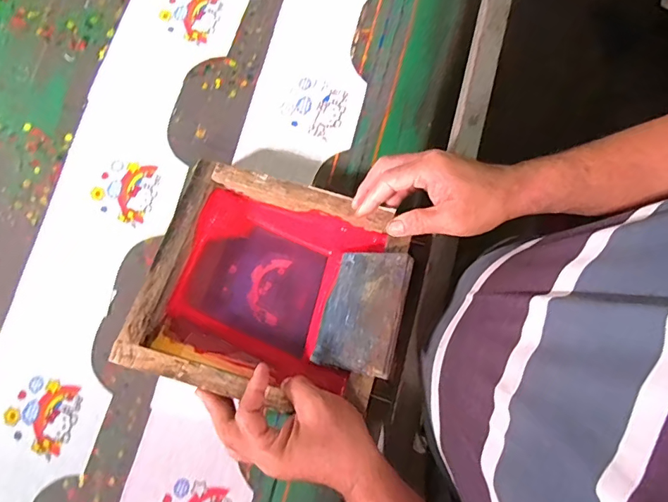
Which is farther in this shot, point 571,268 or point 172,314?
point 172,314

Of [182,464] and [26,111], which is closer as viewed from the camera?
[182,464]

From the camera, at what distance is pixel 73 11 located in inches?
23.66

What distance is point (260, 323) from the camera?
1.658ft

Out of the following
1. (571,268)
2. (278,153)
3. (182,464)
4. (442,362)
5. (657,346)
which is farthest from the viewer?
(278,153)

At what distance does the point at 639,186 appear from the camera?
392mm

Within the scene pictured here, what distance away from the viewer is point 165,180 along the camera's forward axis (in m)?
0.558

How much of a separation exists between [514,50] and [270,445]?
1.951m

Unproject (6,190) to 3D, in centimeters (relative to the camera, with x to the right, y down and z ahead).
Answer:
(-40.4, -7.5, 55.7)

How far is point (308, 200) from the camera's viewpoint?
1.639 feet

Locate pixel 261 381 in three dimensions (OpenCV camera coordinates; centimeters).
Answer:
(-6.8, 12.2, 42.2)

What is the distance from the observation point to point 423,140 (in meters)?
0.578

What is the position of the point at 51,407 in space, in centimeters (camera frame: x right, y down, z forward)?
(-32.0, 17.8, 51.1)

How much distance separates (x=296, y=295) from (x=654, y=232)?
344mm

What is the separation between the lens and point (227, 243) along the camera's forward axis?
1.726 ft

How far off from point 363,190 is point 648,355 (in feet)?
0.948

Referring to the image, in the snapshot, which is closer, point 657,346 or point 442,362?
point 657,346

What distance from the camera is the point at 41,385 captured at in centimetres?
51.5

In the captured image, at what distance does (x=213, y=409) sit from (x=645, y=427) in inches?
13.68

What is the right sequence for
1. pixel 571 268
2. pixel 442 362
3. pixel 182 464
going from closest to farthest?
1. pixel 571 268
2. pixel 442 362
3. pixel 182 464

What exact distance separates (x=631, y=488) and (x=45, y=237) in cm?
61.0

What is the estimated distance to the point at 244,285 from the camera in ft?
1.698

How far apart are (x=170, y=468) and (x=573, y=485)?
40.6cm
